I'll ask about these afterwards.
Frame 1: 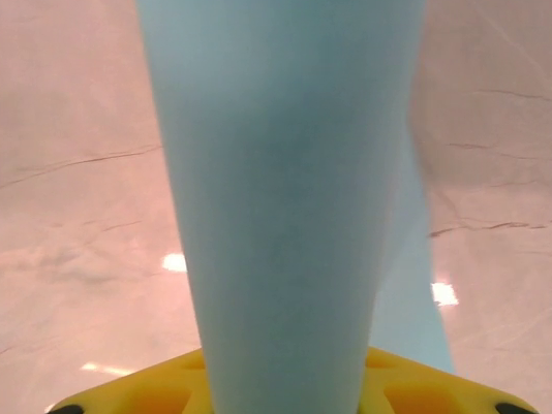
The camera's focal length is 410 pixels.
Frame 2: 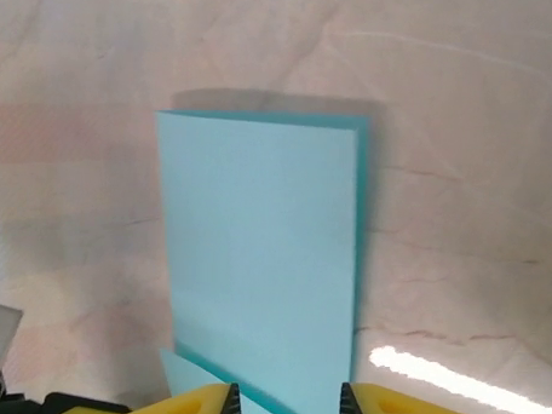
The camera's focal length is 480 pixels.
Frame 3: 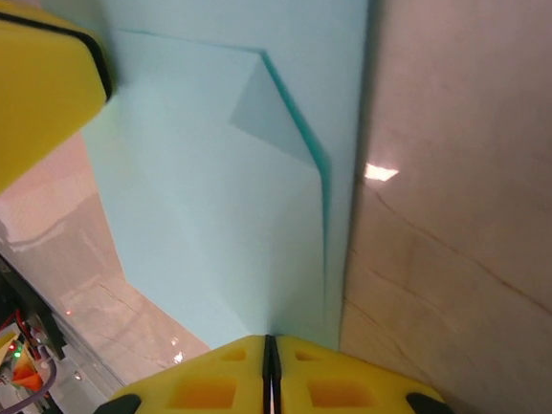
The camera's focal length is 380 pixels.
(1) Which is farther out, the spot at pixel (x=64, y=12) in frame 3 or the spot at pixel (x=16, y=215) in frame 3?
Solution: spot at pixel (x=16, y=215) in frame 3
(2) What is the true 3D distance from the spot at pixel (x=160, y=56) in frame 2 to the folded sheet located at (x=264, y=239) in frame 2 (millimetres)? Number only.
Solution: 88
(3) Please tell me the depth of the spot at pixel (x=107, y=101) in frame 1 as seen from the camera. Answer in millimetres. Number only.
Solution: 148
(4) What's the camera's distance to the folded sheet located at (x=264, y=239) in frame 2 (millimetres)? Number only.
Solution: 159
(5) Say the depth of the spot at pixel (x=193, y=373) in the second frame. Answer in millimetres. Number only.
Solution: 201
